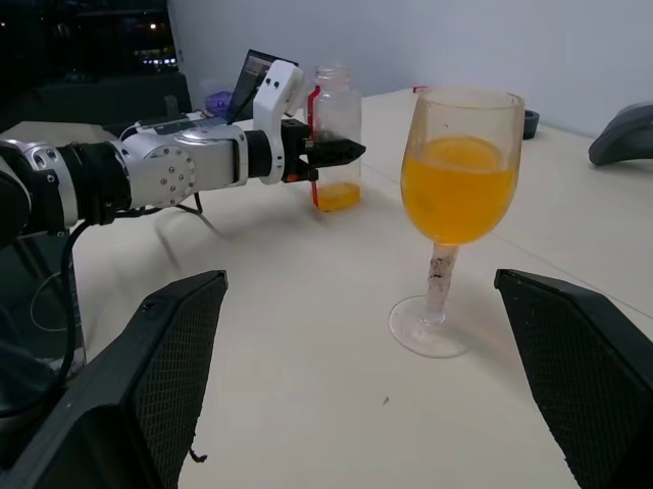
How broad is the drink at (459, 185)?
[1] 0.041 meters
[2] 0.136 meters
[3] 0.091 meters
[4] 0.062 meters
4
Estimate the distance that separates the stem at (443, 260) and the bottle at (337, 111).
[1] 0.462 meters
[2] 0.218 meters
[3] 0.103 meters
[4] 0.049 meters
2
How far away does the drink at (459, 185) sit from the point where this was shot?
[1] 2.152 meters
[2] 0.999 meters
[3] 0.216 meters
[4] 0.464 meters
3
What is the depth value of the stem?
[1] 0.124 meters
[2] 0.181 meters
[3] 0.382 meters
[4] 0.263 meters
4
